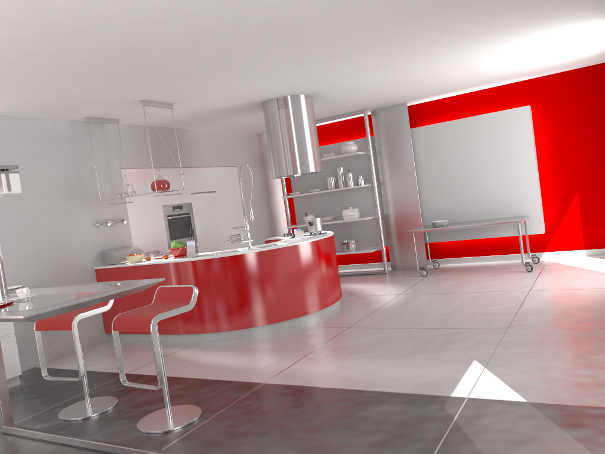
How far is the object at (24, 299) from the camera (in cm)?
276.0
